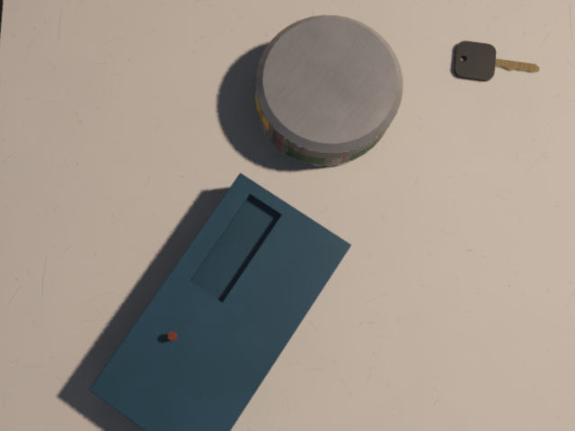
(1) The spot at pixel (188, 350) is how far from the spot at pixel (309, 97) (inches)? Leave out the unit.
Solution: 6
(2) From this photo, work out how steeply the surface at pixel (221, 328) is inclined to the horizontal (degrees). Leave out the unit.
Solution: 0
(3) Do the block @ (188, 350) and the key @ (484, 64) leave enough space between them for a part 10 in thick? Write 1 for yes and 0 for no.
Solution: 0
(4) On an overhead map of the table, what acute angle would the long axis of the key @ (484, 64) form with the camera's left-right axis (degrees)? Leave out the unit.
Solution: 8
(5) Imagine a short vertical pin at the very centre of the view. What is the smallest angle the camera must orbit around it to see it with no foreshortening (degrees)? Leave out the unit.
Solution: 77
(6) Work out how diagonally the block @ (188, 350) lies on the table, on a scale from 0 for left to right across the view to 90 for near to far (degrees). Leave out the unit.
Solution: 57
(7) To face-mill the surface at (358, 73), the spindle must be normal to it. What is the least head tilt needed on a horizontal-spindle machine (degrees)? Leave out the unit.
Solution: 90
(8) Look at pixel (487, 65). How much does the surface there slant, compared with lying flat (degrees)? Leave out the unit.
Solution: 0
